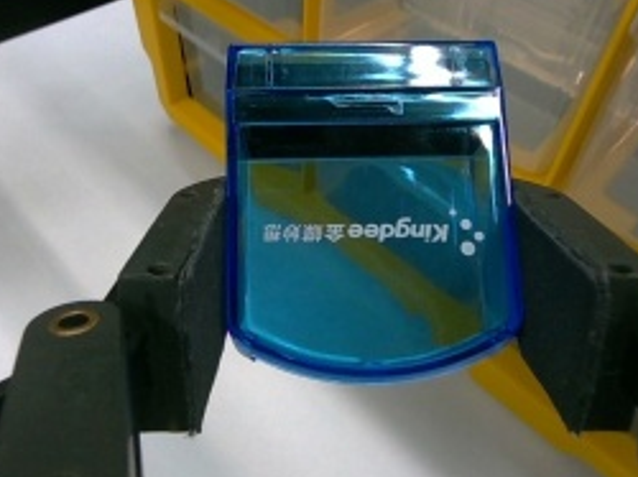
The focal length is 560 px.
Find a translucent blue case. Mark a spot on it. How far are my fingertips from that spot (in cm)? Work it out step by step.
Where the fingertips would meet: at (361, 228), depth ≈ 11.2 cm
Translucent blue case: at (373, 256), depth ≈ 9.3 cm
Forward = object depth - fingertip depth = 9.3 - 11.2 = -1.9 cm
Right of the fingertips ≈ 0.1 cm
Down from the fingertips ≈ 0.3 cm
Distance = sqrt(forward^2 + right^2 + down^2) = sqrt((-1.9)^2 + 0.1^2 + 0.3^2) = 1.9 cm
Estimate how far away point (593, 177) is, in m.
0.184
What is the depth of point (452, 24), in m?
0.197
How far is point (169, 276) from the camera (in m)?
0.071
